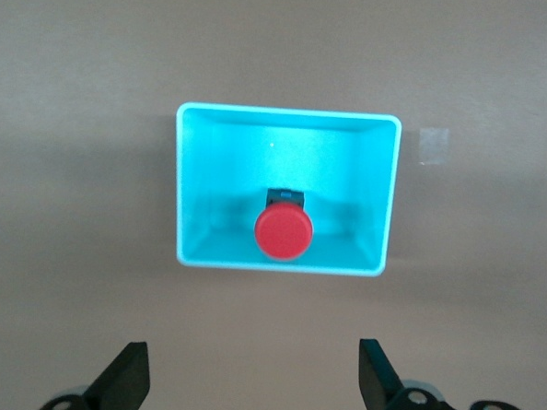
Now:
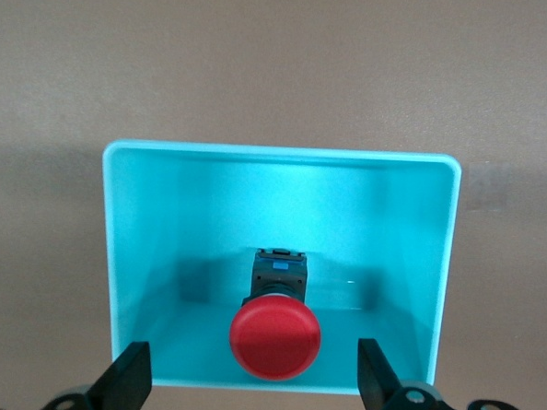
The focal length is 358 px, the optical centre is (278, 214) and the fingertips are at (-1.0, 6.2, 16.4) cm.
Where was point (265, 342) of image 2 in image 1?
[277, 234]
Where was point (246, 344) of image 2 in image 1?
[265, 235]
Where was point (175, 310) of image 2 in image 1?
[211, 229]
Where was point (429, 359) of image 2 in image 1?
[382, 247]
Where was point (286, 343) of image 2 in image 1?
[290, 234]
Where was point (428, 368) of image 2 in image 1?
[381, 254]
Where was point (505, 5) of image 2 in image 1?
[445, 15]
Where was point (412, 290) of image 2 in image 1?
[374, 211]
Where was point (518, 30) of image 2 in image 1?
[455, 34]
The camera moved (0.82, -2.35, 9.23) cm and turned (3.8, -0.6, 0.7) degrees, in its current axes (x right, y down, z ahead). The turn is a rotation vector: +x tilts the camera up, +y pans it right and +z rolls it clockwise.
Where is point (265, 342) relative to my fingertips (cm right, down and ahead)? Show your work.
Same point in image 1: (277, 234)
Lens distortion: small
With the camera's turn undone = (277, 234) rotated by (-3.8, 0.6, -0.7) degrees = (281, 258)
Disparity in y = 258 - 342 = -84 px
Pixels from centre = 258 - 214 = 44 px
Depth = (focal length × move down - pixels from centre × move ahead) / disparity = (358 × (-2.35) - 44 × 9.23) / (-84) = (-841.3 - 406.12) / (-84) = -1247.42 / (-84) = 14.9 cm
Right of the camera = (x - centre x) × depth / focal length = (265 - 278) × 14.9 / 358 = -0.5 cm
Down from the camera = (y - centre y) × depth / focal length = (342 - 214) × 14.9 / 358 = 5.3 cm
From the fingertips = (right, down, depth) - fingertips = (-0.5, 5.3, 14.9) - (-1.0, 6.2, 16.4) = (0.5, -0.9, -1.5) cm
Between the fingers? yes
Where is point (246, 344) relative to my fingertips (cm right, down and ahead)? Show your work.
Same point in image 1: (265, 235)
Lens distortion: small
With the camera's turn undone = (265, 235) rotated by (-3.8, 0.6, -0.7) degrees = (269, 259)
Disparity in y = 259 - 344 = -85 px
Pixels from centre = 259 - 214 = 45 px
Depth = (focal length × move down - pixels from centre × move ahead) / disparity = (358 × (-2.35) - 45 × 9.23) / (-85) = (-841.3 - 415.35) / (-85) = -1256.65 / (-85) = 14.8 cm
Right of the camera = (x - centre x) × depth / focal length = (246 - 278) × 14.8 / 358 = -1.3 cm
Down from the camera = (y - centre y) × depth / focal length = (344 - 214) × 14.8 / 358 = 5.4 cm
From the fingertips = (right, down, depth) - fingertips = (-1.3, 5.4, 14.8) - (-1.0, 6.2, 16.4) = (-0.3, -0.8, -1.6) cm
Between the fingers? yes
